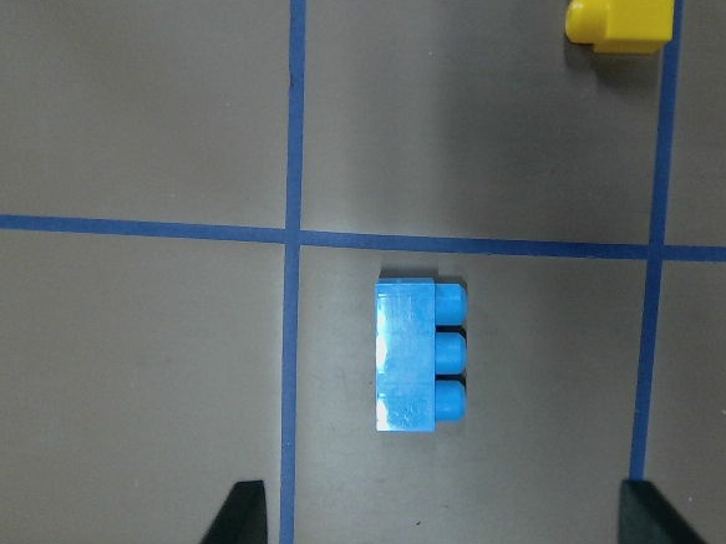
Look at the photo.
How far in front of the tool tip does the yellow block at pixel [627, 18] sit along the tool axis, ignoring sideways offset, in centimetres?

19.9cm

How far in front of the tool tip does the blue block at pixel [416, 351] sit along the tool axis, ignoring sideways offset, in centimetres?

20.1cm

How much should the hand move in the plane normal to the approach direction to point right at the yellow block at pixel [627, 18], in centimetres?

11.7cm to the right, 19.0cm up

